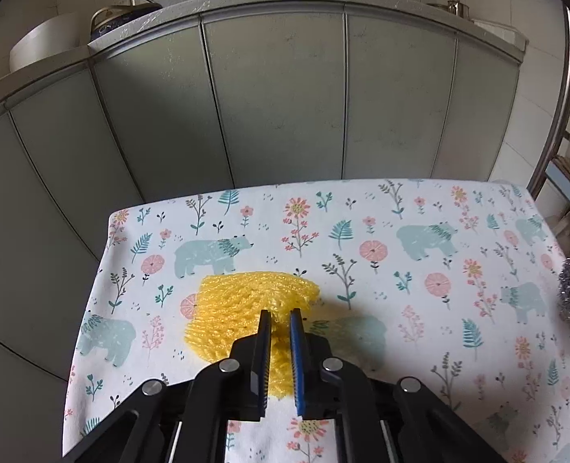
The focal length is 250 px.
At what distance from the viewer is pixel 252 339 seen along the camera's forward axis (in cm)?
9.5

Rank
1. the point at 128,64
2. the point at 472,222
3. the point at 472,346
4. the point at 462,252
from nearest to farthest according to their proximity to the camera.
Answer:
the point at 472,346
the point at 462,252
the point at 472,222
the point at 128,64

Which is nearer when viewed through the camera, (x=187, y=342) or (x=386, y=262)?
(x=187, y=342)

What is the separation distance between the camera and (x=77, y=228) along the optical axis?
503mm

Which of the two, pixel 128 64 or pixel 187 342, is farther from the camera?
pixel 128 64

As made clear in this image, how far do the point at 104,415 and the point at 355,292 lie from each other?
19.4cm

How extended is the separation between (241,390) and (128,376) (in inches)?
4.49

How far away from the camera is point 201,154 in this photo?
31.24 inches

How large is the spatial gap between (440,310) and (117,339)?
233 mm

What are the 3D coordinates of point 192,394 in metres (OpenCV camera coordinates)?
(-0.027, 0.046, 0.057)

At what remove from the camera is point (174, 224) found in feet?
0.689

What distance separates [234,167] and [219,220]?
680mm

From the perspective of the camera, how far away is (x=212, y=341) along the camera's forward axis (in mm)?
124

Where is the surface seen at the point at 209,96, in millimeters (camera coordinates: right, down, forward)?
(-224, -413, 655)

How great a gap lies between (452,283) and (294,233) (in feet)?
0.437

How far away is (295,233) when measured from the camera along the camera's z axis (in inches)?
7.87

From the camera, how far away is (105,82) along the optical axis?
21.15 inches

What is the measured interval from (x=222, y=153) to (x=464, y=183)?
73.7 centimetres

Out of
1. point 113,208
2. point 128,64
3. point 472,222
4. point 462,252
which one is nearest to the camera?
point 462,252

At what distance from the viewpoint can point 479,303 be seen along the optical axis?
0.471ft

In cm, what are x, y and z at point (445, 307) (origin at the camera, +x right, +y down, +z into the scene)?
(11.4, 5.1, 14.5)

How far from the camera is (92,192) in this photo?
577 mm

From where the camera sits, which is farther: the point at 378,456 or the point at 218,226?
the point at 218,226
